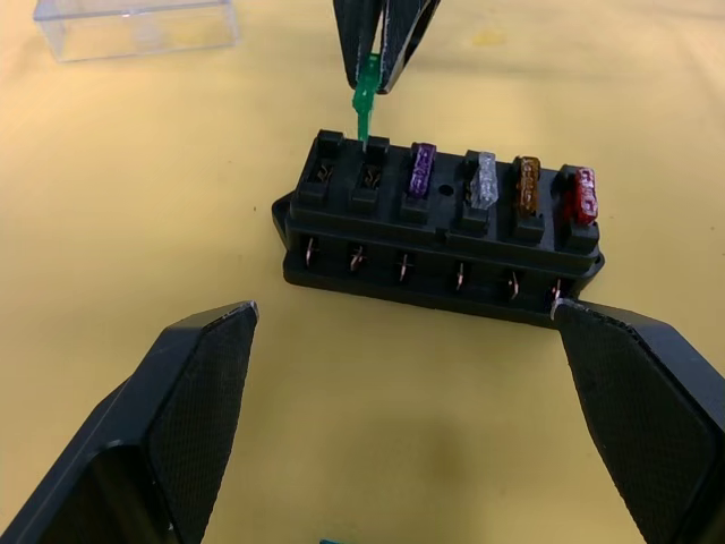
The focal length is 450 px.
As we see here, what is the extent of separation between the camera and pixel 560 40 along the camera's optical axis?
0.237 metres

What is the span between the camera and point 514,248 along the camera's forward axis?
0.414 feet

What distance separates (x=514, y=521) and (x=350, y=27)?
12.4cm

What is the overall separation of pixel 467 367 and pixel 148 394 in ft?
0.304

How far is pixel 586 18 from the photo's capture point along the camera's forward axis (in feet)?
0.824

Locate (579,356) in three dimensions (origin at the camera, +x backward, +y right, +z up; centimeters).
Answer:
(-9.0, 4.4, -1.7)

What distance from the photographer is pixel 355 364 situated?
132mm

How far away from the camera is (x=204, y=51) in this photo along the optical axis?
22.9cm

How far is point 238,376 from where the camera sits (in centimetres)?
9.1

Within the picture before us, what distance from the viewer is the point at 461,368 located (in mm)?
132

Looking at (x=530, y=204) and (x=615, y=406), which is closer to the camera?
(x=615, y=406)

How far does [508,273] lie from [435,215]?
1.09 inches

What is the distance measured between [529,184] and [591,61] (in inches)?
5.64

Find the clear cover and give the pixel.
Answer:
(136,24)

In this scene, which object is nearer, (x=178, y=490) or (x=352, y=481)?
(x=178, y=490)

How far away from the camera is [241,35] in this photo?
237 millimetres

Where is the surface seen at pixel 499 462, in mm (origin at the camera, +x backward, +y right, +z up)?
(-113, 35, -49)
